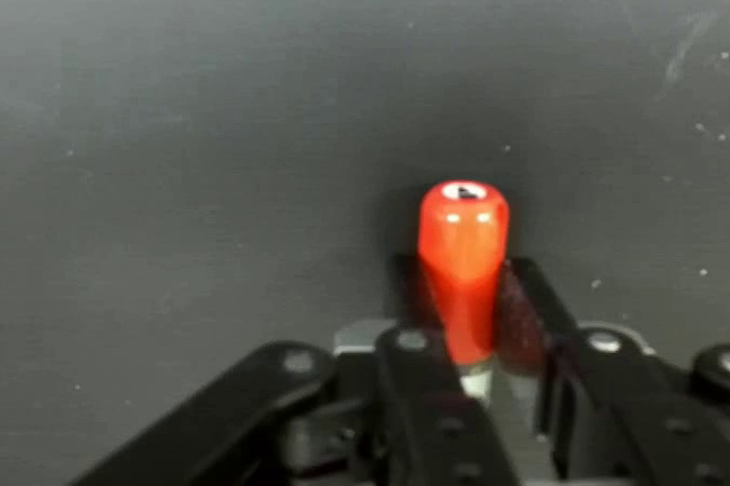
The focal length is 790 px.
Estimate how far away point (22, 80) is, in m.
0.164
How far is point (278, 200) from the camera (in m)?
0.175
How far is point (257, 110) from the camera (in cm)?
16.7
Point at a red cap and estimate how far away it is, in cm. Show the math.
Location: (462, 241)
Edge pixels: (422, 269), (499, 276)
Span in the image = √((499 − 422)² + (276 − 269)²) = 77 px
True span ≈ 1.6 cm
Distance from the camera = focal length × true span ÷ span in the image = 790 × 1.6 ÷ 77 = 16.4 cm
